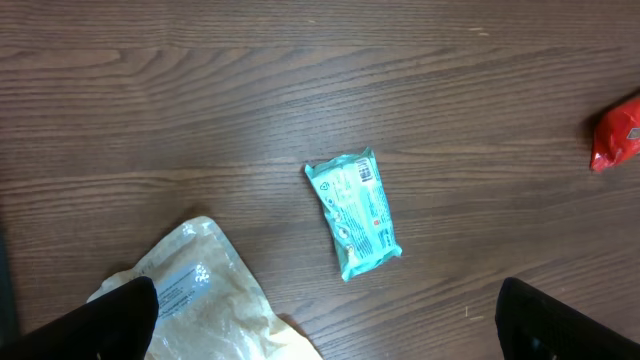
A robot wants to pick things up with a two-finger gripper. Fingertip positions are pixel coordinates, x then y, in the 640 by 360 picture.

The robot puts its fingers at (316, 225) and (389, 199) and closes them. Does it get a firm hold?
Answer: Yes

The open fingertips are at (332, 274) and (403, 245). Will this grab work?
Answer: No

